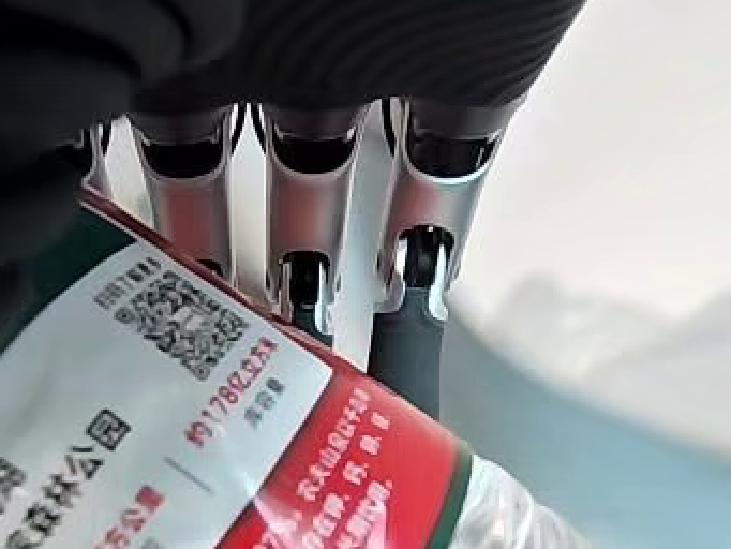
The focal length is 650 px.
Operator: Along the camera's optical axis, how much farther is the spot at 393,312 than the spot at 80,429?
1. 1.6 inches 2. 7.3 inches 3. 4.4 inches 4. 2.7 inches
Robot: 4
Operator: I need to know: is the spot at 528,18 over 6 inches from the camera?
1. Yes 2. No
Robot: 2
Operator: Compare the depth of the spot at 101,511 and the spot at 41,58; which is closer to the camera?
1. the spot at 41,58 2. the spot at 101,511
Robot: 1
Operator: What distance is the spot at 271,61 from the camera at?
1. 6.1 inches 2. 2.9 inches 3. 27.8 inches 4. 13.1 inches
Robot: 2
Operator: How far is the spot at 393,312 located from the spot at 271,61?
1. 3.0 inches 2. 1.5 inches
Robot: 1
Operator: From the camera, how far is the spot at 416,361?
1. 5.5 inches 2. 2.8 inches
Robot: 1
